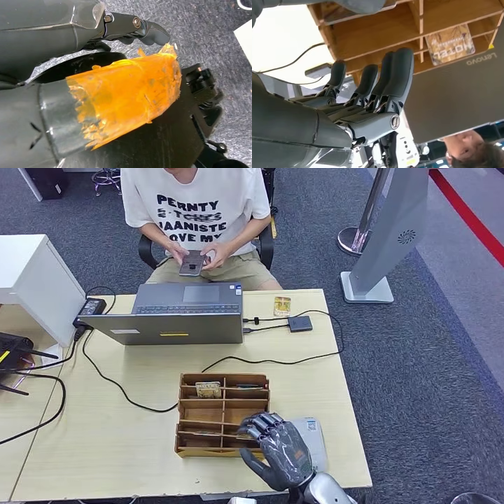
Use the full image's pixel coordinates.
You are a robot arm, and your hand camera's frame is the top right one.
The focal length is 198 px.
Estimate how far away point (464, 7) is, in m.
0.232
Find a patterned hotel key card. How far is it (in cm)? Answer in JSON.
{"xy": [450, 45], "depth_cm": 23.7}
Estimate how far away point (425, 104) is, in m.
0.364
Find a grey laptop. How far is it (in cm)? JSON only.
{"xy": [485, 84], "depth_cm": 36.2}
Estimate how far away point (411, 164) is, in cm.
198.8
